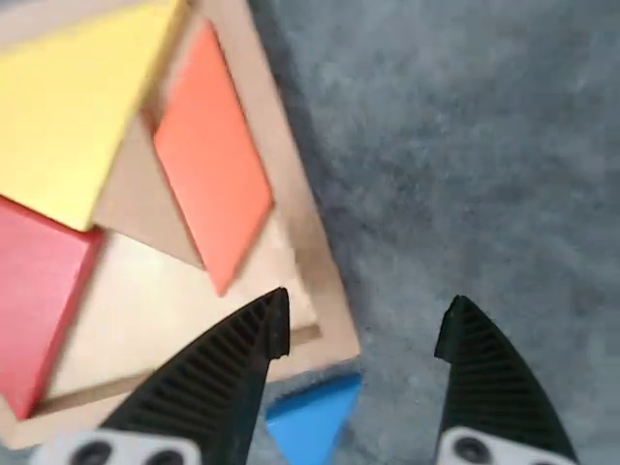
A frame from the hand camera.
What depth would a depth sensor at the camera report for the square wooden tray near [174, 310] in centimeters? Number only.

14.2

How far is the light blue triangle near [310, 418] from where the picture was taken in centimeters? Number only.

14.6

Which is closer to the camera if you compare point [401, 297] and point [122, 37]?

point [122, 37]

